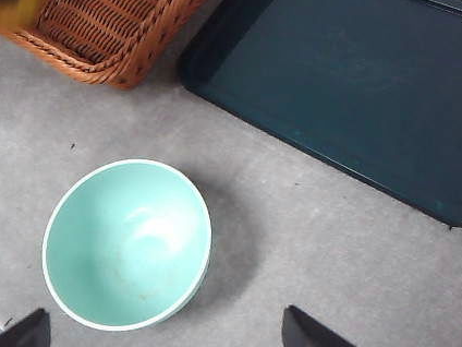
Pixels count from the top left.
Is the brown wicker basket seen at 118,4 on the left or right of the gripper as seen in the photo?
left
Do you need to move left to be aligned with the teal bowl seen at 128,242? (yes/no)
yes
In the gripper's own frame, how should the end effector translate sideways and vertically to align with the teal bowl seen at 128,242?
left 1.1 inches / down 3.7 inches
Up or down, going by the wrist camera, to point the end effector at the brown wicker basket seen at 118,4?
up
